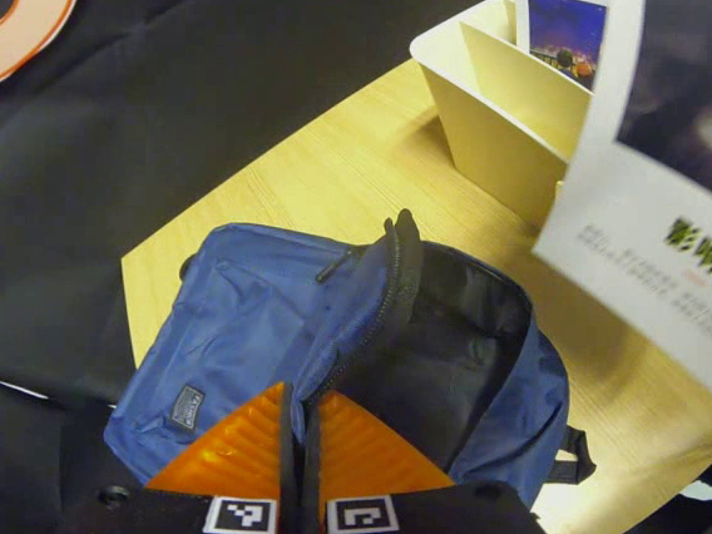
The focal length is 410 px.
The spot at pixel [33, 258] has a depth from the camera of 19 inches.
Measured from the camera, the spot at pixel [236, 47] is 17 inches away.
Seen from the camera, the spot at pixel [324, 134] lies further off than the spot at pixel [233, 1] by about 9 inches.
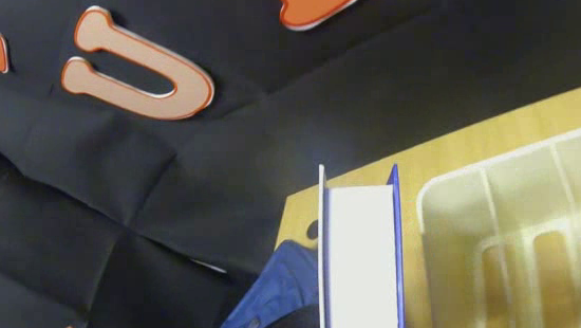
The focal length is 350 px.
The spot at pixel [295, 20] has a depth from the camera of 16 inches.
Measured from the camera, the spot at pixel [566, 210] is 14 inches away.
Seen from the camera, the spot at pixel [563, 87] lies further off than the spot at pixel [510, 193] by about 3 inches.
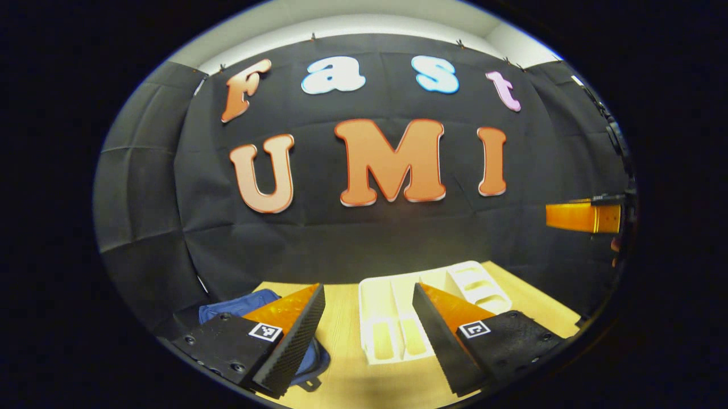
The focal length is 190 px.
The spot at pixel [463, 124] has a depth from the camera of 22 inches.
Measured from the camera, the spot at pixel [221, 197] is 25 inches away.
